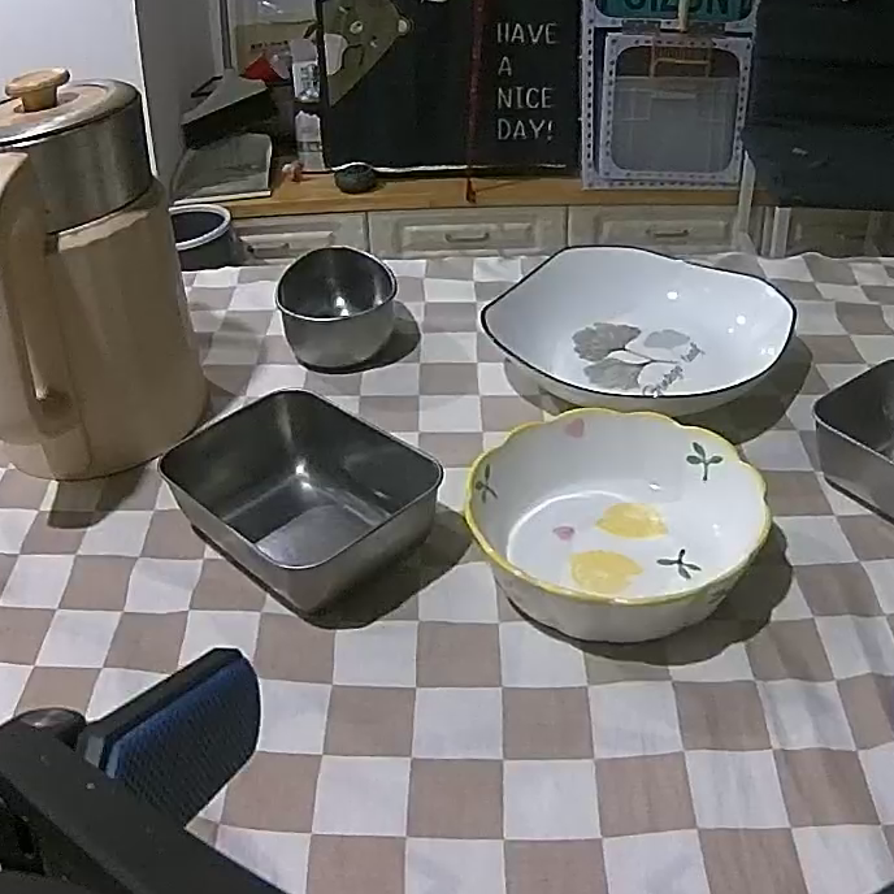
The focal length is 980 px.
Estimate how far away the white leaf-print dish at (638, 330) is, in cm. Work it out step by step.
Real size ≈ 22.7 cm
Edges: (480, 311), (806, 362)
Size in pixels = √((806 - 480)² + (362 - 311)²) = 330 px
Depth = focal length · real size / size in pixels = 980 · 22.7 / 330 = 67.4 cm
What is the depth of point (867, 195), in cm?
190.6
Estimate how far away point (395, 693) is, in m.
0.417
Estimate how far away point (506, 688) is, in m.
0.423
